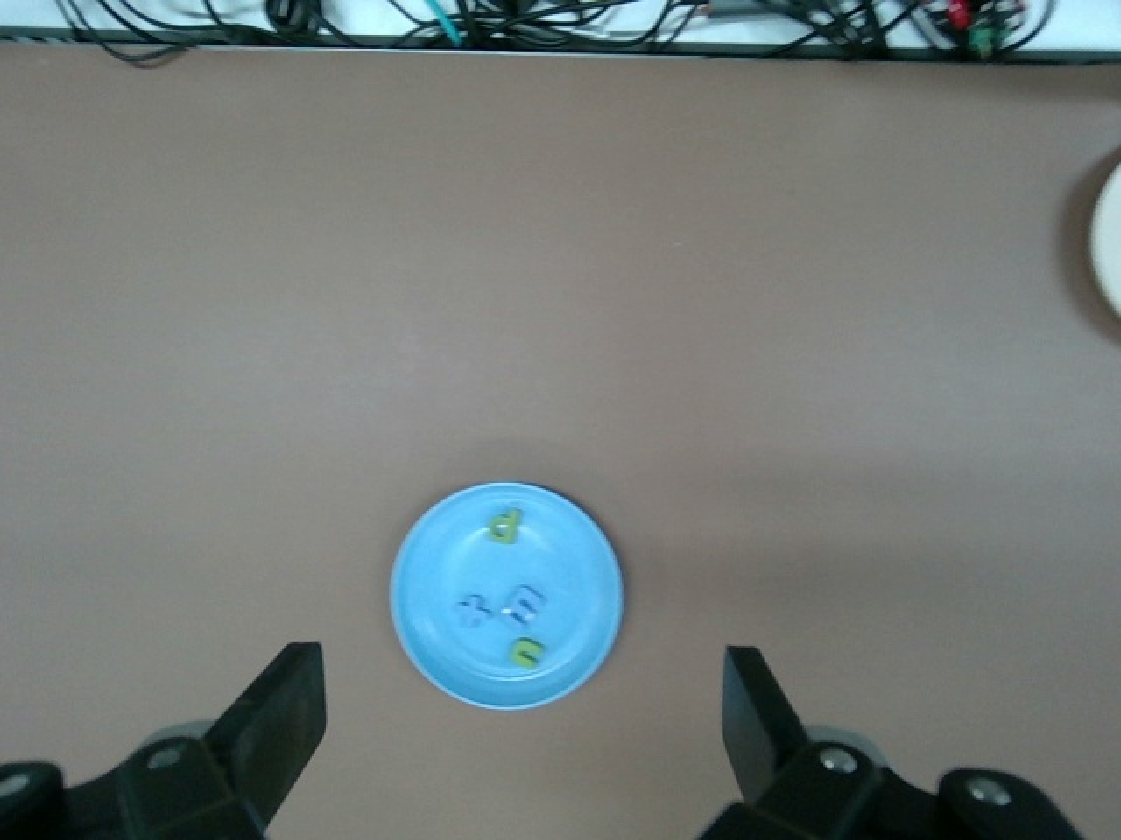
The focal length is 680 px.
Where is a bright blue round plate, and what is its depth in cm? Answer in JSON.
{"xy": [508, 581], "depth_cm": 61.1}
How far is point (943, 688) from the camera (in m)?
0.606
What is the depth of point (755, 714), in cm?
12.3
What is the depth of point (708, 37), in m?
0.610
